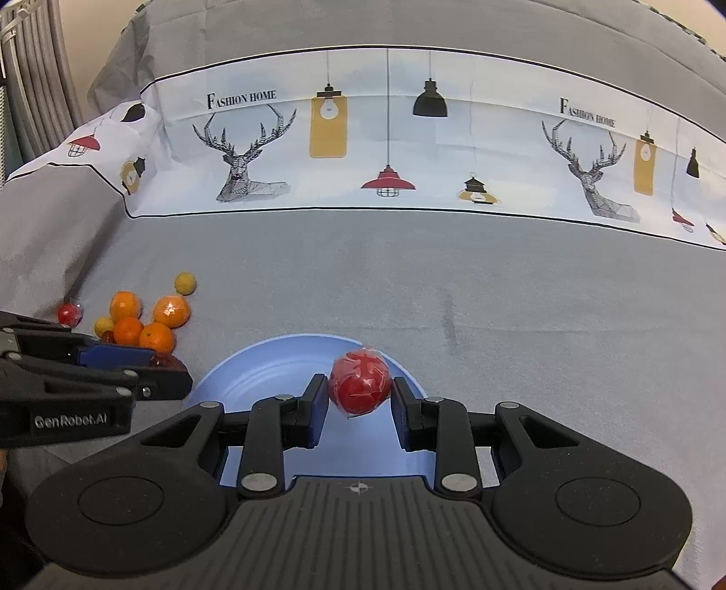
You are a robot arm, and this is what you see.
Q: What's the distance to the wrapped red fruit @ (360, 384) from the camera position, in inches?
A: 5.1
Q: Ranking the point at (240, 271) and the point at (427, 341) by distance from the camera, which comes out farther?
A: point at (240, 271)
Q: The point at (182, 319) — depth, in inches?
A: 12.7
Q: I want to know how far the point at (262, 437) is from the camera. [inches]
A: 3.0
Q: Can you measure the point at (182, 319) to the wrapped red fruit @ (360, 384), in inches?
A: 10.5
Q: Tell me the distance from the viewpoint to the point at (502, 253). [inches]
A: 15.3
